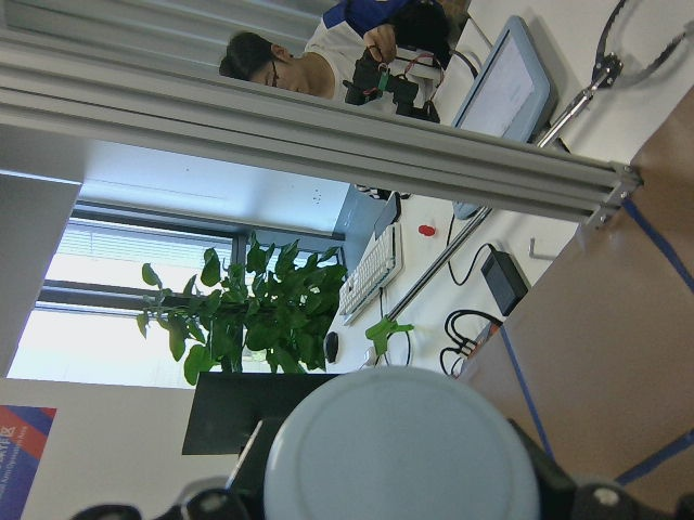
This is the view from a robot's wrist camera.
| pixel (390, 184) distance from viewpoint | 45.9 cm |
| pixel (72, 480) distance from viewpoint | 224.1 cm |
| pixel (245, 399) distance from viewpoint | 107.8 cm |
